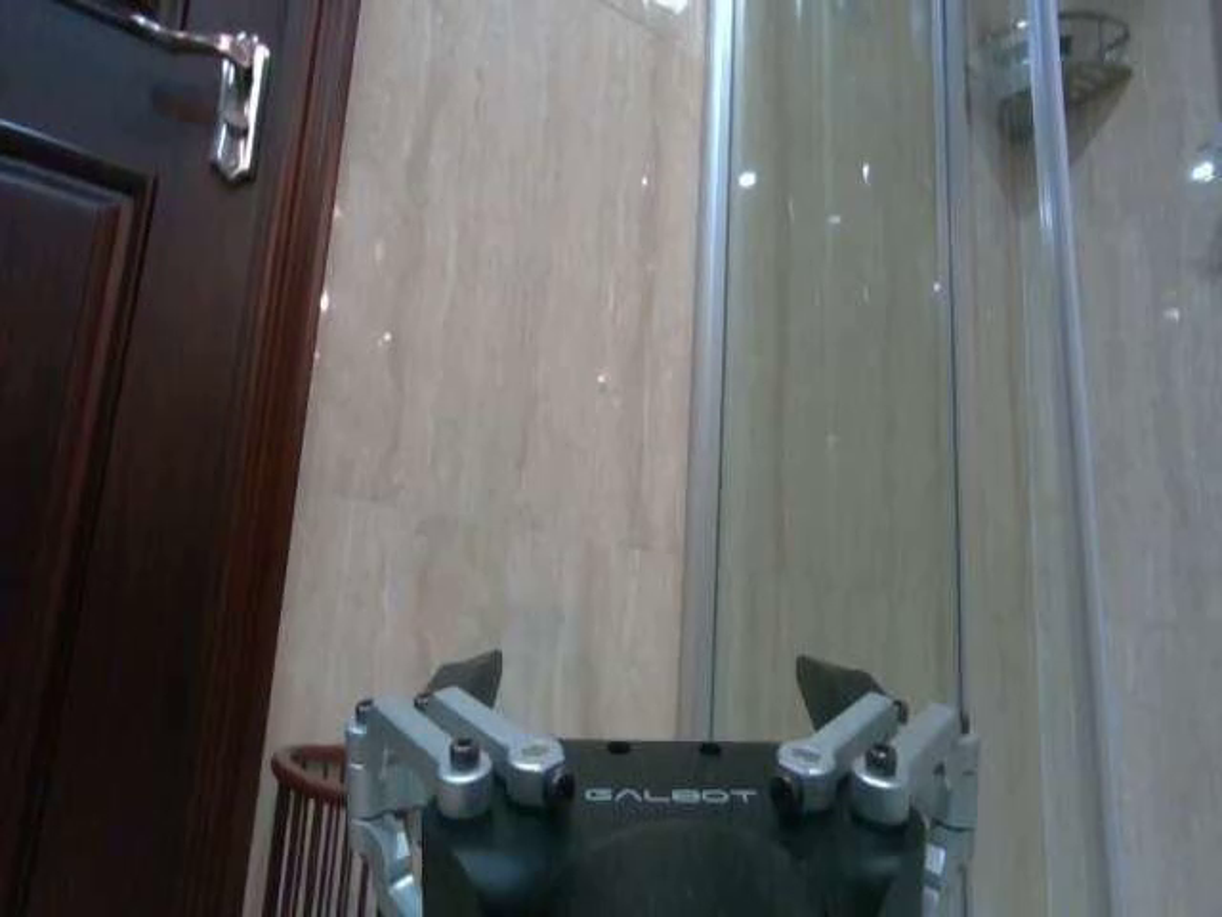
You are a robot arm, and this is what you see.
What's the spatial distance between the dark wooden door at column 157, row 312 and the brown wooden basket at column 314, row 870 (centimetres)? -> approx. 51.1 cm
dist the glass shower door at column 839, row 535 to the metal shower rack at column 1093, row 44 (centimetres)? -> approx. 115.9 cm
